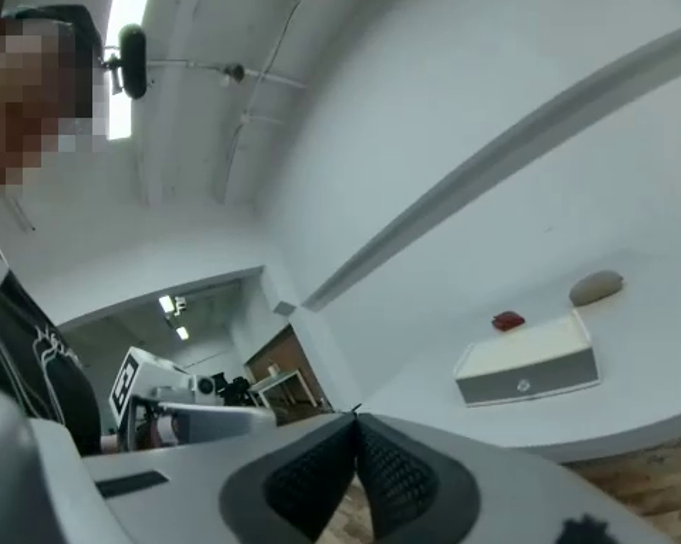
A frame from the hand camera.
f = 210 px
Say the depth of the surface at (212, 328). In m, please. Roughly is fine.
Answer:
5.2 m.
How far are the surface at (346, 354) and the box seen at (529, 367) from each other (m)? Roughly is fine.
Answer:
2.1 m.
What's the range from the camera to the surface at (349, 117) (m)? Roughly is fine.
Answer:
1.4 m.
How much distance separates the camera from the surface at (212, 141) (m)? Roughly is fine.
Answer:
1.9 m.
How far does the camera sit from the surface at (198, 277) (m)? Roughly is fine.
Answer:
2.0 m.
depth of the surface at (381, 242)
In m, please. Roughly is fine.
Answer:
1.6 m.
Out of the surface at (266, 442) and the box seen at (529, 367), which is closer in?
Answer:
The surface at (266, 442).
what is distance between the surface at (349, 117) and the surface at (212, 141)
In m, please. Roughly is fine.
Answer:
1.5 m.
